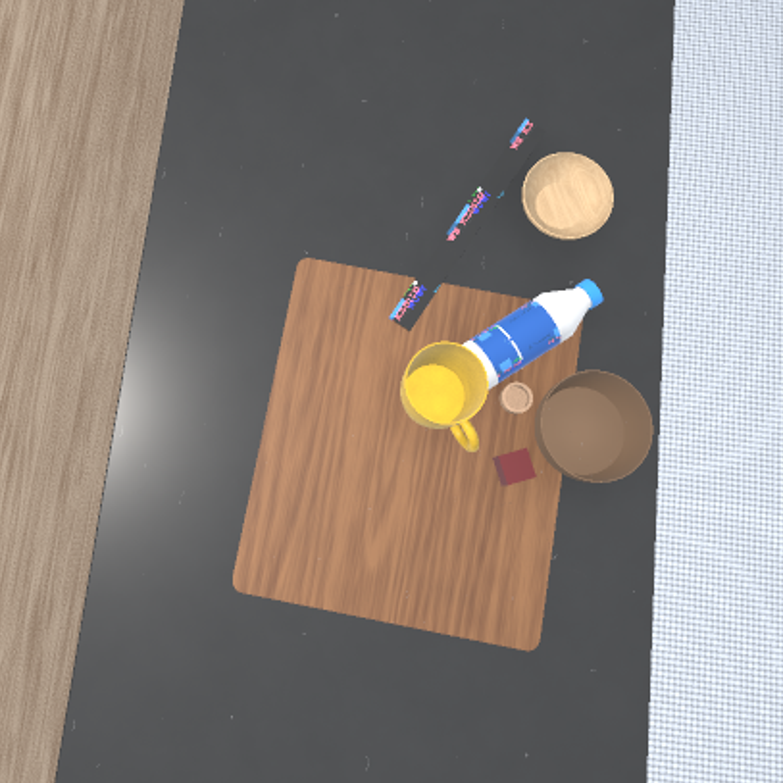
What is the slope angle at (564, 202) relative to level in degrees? 0°
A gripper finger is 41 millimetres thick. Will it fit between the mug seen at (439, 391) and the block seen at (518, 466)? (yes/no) no
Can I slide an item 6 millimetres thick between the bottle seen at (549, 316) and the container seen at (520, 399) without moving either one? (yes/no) yes
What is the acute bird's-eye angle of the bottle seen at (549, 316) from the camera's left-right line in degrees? 33°
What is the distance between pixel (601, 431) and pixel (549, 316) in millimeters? 139 millimetres
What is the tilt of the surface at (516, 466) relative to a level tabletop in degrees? 0°
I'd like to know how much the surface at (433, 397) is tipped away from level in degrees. 0°
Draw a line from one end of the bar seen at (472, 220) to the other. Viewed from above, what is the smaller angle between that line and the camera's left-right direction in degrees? 56°
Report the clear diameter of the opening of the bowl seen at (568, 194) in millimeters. 96 millimetres
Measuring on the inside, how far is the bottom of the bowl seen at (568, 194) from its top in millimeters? 35 millimetres
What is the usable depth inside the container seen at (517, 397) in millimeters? 11 millimetres
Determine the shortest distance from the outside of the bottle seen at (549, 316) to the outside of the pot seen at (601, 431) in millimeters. 34 millimetres
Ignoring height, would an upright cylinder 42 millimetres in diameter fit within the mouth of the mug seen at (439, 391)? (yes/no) yes
